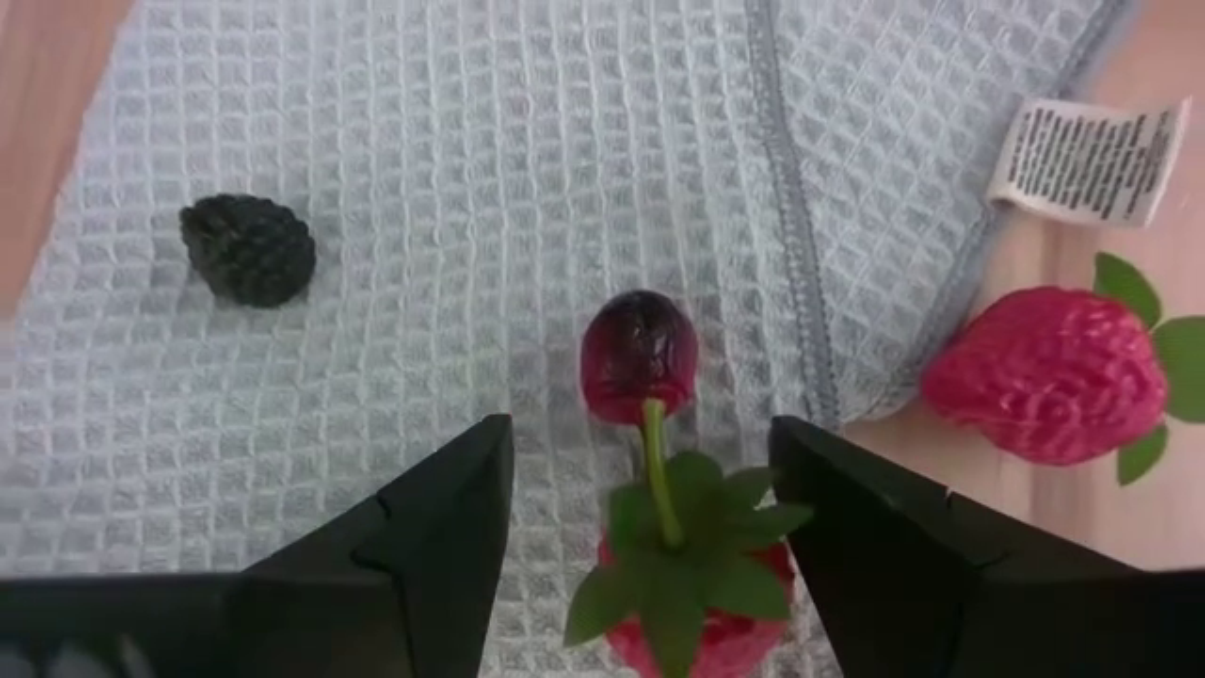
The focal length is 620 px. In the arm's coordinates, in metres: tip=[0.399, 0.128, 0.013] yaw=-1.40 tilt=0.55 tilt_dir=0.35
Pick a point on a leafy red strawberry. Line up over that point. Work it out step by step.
Leafy red strawberry: pixel (671, 613)
Spot straight below the gripper: (659, 441)
Gap right in the image ≈ 0.002 m
Gap up in the image ≈ -0.025 m
Image right, in the arm's axes = (cos(yaw), sin(yaw)) = (cos(-1.40), sin(-1.40)) = (0.170, -0.985)
Image up, in the arm's axes = (-sin(yaw), cos(yaw)) = (0.985, 0.170)
Move = gap right * image right + gap up * image up = 0.002 * (0.170, -0.985) + (-0.025) * (0.985, 0.170) = (-0.024, -0.006) m
New position = tip + move = (0.399, 0.128) + (-0.024, -0.006) = (0.375, 0.122) m
Distance to move = sqrt((-0.024)^2 + (-0.006)^2) = 0.025 m
Lined up already (within 0.02 m)? 0.025 >= 0.02, so no
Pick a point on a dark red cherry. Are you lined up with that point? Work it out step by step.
Dark red cherry: pixel (641, 353)
Spot straight below the gripper: (659, 441)
Gap right in the image ≈ -0.003 m
Gap up in the image ≈ 0.014 m
Image right, in the arm's axes = (cos(yaw), sin(yaw)) = (cos(-1.40), sin(-1.40)) = (0.170, -0.985)
Image up, in the arm's axes = (-sin(yaw), cos(yaw)) = (0.985, 0.170)
Move = gap right * image right + gap up * image up = -0.003 * (0.170, -0.985) + 0.014 * (0.985, 0.170) = (0.013, 0.005) m
New position = tip + move = (0.399, 0.128) + (0.013, 0.005) = (0.412, 0.133) m
Distance to move = sqrt(0.013^2 + 0.005^2) = 0.014 m
Lined up (within 0.02 m)? 0.014 < 0.02, so yes
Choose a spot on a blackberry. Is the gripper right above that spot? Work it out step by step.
Blackberry: pixel (247, 249)
Spot straight below the gripper: (659, 441)
Gap right in the image ≈ -0.078 m
Gap up in the image ≈ 0.036 m
Image right, in the arm's axes = (cos(yaw), sin(yaw)) = (cos(-1.40), sin(-1.40)) = (0.170, -0.985)
Image up, in the arm's axes = (-sin(yaw), cos(yaw)) = (0.985, 0.170)
Move = gap right * image right + gap up * image up = -0.078 * (0.170, -0.985) + 0.036 * (0.985, 0.170) = (0.022, 0.083) m
New position = tip + move = (0.399, 0.128) + (0.022, 0.083) = (0.421, 0.211) m
Distance to move = sqrt(0.022^2 + 0.083^2) = 0.086 m
Lined up (within 0.02 m)? 0.086 >= 0.02, so no
